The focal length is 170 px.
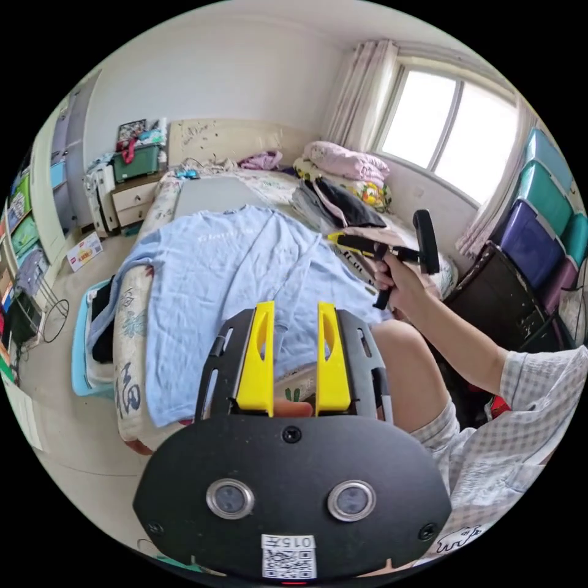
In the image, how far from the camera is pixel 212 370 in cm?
7.2

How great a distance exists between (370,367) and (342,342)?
20 millimetres

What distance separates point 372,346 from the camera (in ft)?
0.28

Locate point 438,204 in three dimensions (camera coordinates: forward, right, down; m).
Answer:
(1.158, 1.359, -0.906)

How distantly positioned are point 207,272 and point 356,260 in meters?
0.52

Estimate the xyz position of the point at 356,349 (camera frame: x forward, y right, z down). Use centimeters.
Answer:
(8.3, 3.1, 2.5)

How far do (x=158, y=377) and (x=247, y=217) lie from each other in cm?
67.4

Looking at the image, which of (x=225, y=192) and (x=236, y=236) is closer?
(x=236, y=236)

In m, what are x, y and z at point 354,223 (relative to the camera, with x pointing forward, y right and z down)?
(0.724, 0.270, -0.352)

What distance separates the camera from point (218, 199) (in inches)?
32.04

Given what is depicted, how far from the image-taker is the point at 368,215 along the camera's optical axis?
0.75 m

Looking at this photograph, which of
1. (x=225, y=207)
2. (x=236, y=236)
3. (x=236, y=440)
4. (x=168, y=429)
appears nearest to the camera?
(x=236, y=440)

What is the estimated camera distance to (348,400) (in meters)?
0.06

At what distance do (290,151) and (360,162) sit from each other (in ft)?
4.43

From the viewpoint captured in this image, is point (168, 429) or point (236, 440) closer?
point (236, 440)

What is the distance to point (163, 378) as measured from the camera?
22.9cm

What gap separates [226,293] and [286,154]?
2.48m

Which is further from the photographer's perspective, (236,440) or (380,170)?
(380,170)

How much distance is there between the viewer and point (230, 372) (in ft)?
0.23

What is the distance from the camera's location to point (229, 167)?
1428 mm

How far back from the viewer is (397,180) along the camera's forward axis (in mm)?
1402

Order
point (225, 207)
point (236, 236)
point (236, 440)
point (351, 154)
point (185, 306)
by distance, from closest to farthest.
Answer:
1. point (236, 440)
2. point (185, 306)
3. point (236, 236)
4. point (225, 207)
5. point (351, 154)

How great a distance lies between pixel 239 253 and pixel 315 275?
0.24 meters
